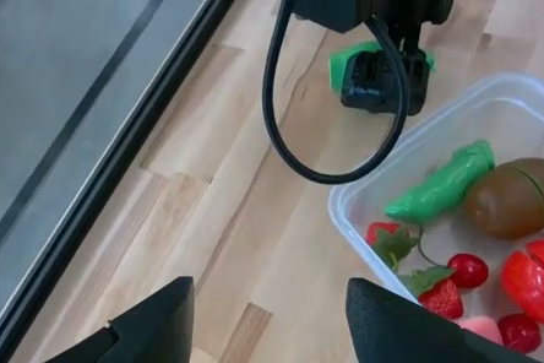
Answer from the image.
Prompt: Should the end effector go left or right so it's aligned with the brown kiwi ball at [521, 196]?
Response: right

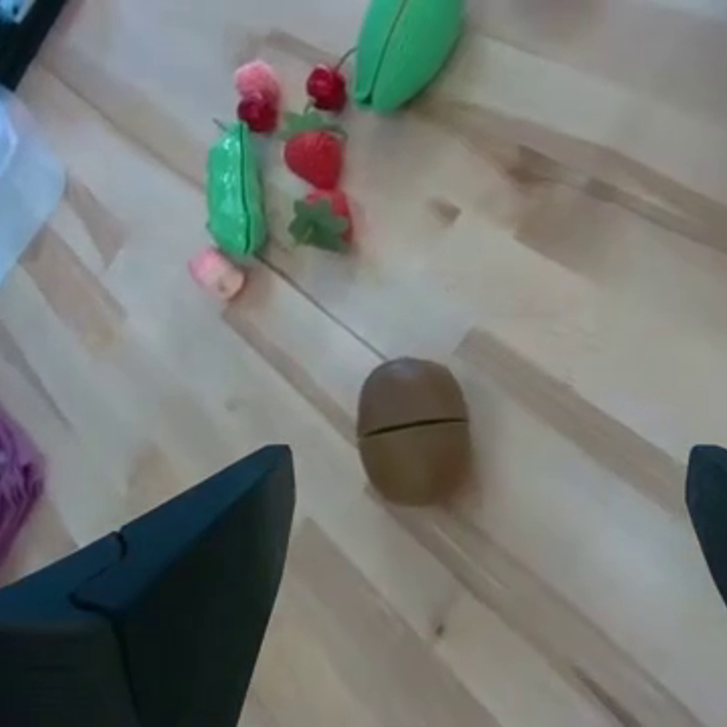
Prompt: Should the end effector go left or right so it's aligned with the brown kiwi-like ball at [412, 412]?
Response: left

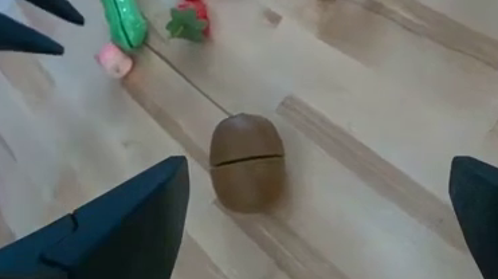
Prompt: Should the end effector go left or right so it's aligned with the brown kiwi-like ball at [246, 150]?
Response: left

